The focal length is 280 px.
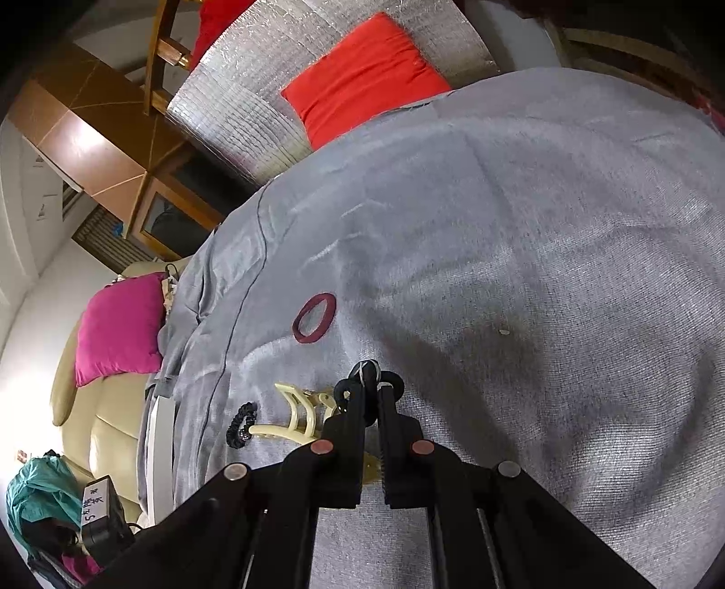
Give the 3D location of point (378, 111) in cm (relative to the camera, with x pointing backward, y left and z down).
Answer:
(-51.7, -2.6, -48.5)

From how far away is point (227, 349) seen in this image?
41.0 centimetres

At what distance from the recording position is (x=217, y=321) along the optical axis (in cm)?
52.3

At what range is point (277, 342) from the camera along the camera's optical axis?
0.29 metres

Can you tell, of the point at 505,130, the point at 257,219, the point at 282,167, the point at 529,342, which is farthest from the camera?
the point at 282,167

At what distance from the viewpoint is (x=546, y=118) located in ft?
0.60

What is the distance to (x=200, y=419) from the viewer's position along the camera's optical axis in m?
0.35

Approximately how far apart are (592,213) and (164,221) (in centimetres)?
125.0

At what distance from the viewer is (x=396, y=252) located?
0.24 meters

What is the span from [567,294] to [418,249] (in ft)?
0.41

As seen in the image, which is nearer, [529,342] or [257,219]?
[529,342]

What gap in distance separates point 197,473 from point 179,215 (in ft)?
3.13

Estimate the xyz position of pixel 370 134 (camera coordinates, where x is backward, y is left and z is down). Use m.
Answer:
(-0.474, -0.007, -0.373)

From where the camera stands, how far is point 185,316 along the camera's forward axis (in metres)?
0.65

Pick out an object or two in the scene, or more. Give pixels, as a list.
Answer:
- small black hair tie [369,374]

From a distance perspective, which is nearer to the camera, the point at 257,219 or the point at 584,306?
the point at 584,306

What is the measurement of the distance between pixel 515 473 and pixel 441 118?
43.0 centimetres

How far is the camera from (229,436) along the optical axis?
27.1 centimetres
